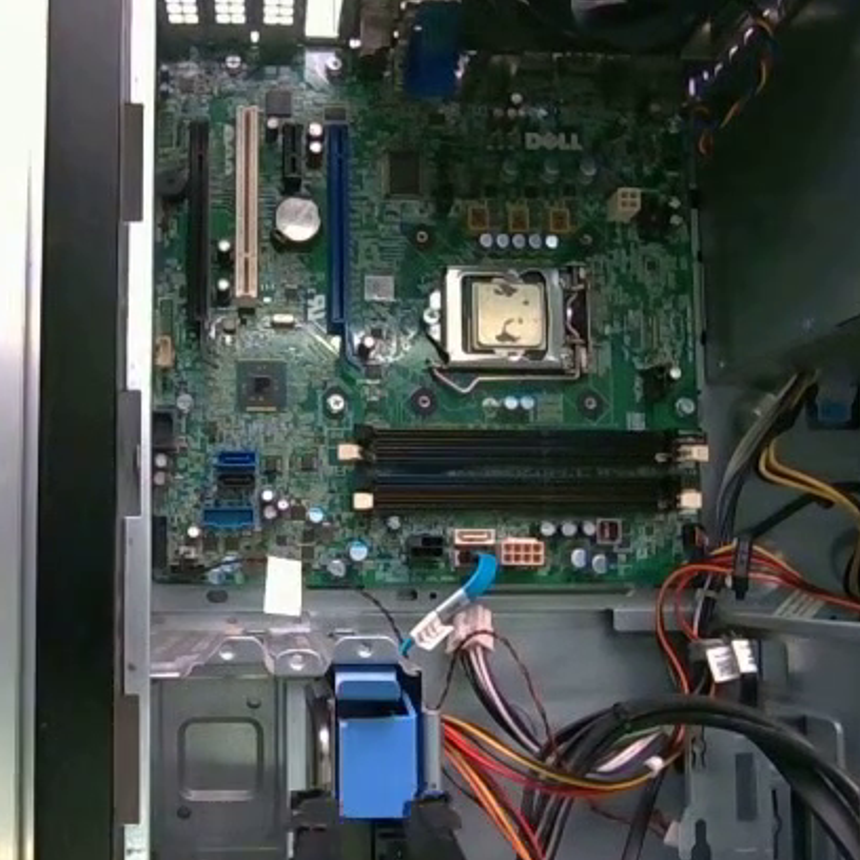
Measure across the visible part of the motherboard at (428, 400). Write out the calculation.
True size ≈ 22.0 cm
Endpoints: (426, 583), (433, 101)
Size in pixels = √((433 − 426)² + (583 − 101)²) = 482 px
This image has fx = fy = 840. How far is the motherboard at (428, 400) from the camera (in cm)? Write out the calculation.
Distance from the camera = focal length × true size / size in pixels = 840 × 22.0 / 482 = 38.3 cm
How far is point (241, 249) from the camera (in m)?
0.36
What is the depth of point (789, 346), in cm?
32.6
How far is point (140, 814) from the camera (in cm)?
20.7
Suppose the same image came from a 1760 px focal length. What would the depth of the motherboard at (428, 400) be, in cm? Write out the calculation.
Distance from the camera = focal length × true size / size in pixels = 1760 × 22.0 / 482 = 80.3 cm
